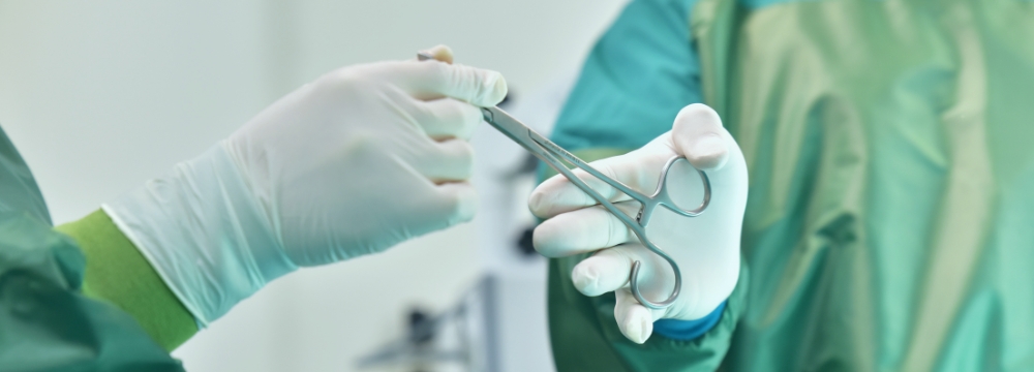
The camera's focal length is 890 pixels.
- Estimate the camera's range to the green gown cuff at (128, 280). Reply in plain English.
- Measured from the camera, the green gown cuff at (128, 280) is 43.1 cm away.
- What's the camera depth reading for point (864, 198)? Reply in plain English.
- Relative to the camera, point (864, 198) sits at a depth of 49.2 cm.
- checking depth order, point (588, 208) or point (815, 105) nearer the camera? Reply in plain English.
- From the camera's viewpoint, the closer of point (588, 208) and point (815, 105) is point (588, 208).
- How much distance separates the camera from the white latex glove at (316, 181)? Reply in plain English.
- The distance from the camera to the white latex glove at (316, 181) is 44.6 cm.
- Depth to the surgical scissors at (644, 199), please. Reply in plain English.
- The estimated depth of the surgical scissors at (644, 199) from the camera is 39.3 cm.
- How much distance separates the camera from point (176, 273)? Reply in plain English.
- From the viewpoint of this photo, point (176, 273) is 44.4 cm away.
